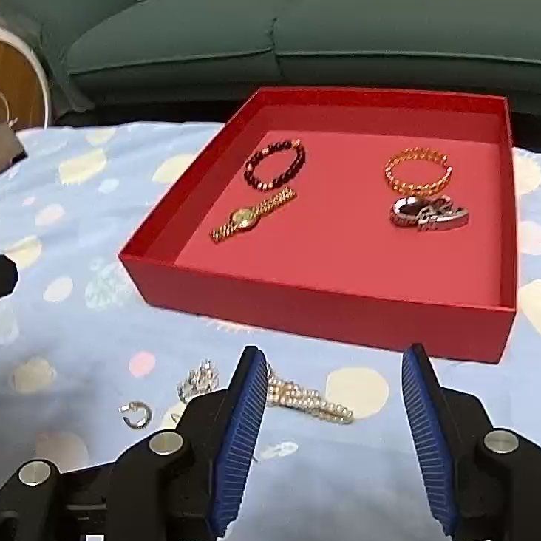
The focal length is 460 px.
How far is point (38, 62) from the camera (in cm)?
109.7
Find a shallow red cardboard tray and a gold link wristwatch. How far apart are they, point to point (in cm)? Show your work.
Shallow red cardboard tray: at (325, 266), depth: about 31.3 cm
Gold link wristwatch: at (243, 219), depth: about 34.8 cm
Offset across the image: about 7.2 cm
Depth offset = 34.8 - 31.3 = 3.5 cm
Total distance = sqrt(offset across the image^2 + depth offset^2) = sqrt(7.2^2 + 3.5^2) = 8.0 cm
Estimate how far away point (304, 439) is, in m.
0.221
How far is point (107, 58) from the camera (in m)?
1.073
